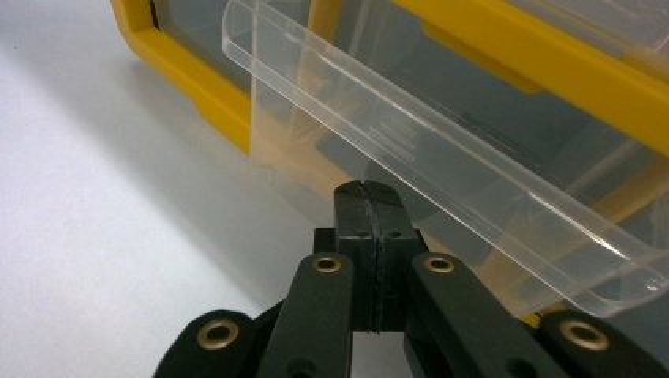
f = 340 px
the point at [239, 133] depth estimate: 184 mm
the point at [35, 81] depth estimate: 196 mm
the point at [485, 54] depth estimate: 98 mm
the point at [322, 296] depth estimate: 62 mm
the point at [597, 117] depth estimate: 87 mm
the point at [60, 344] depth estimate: 124 mm
